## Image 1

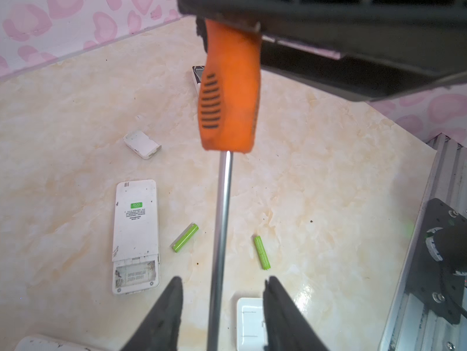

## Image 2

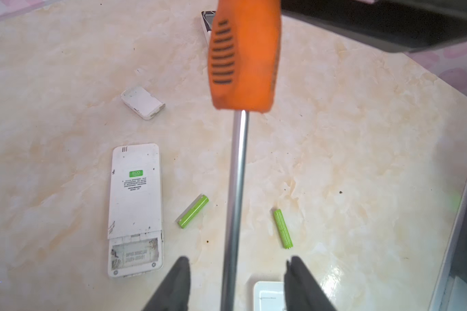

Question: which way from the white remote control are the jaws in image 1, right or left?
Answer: right

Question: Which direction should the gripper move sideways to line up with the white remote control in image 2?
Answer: left

